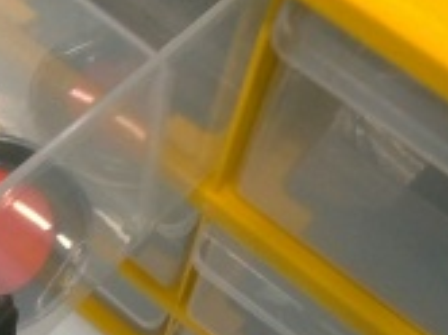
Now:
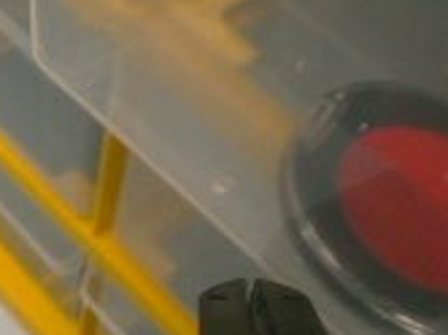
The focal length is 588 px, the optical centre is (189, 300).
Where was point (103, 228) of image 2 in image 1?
out of view
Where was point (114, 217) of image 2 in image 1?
out of view
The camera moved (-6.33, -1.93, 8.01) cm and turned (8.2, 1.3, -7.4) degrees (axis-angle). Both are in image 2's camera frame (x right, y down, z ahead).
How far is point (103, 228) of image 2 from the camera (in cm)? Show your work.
Same point in image 1: out of view, so can't triangulate
Depth by eye ≈ 21.2 cm
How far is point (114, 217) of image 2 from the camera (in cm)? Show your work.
Same point in image 1: out of view, so can't triangulate
Depth by eye ≈ 20.6 cm
